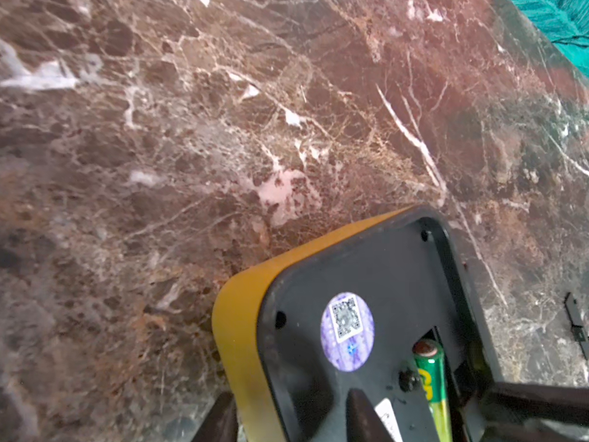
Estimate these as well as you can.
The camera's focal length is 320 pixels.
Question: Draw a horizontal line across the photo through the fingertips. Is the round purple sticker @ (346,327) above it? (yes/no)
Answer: Yes

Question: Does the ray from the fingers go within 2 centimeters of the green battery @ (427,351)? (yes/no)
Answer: No

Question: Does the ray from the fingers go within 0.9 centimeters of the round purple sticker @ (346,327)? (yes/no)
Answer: No

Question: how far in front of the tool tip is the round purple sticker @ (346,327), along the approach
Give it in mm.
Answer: 18 millimeters

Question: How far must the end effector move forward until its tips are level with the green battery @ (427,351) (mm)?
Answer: 29 millimeters

